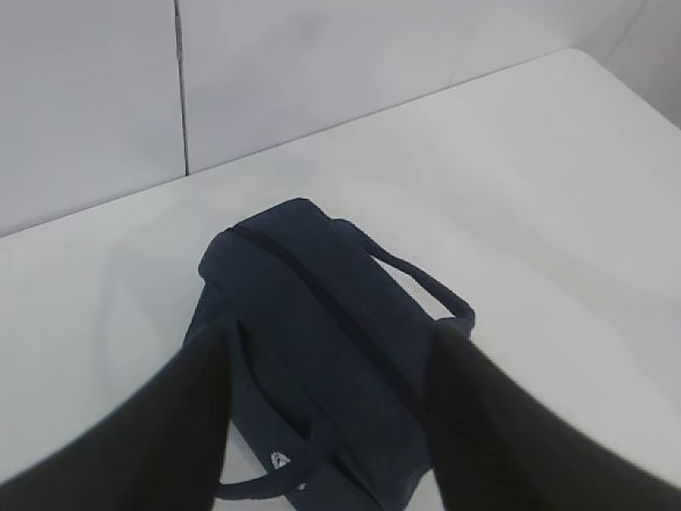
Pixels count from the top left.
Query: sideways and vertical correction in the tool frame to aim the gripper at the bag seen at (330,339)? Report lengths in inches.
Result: 0.2 to the right; 5.3 down
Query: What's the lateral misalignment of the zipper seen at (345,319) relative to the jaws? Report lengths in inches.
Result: 0.6 to the right
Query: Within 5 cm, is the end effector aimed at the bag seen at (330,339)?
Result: No
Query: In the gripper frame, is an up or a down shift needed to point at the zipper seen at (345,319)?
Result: down
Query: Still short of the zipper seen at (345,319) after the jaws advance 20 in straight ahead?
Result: No
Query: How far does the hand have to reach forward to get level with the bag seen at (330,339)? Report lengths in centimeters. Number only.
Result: 21.2
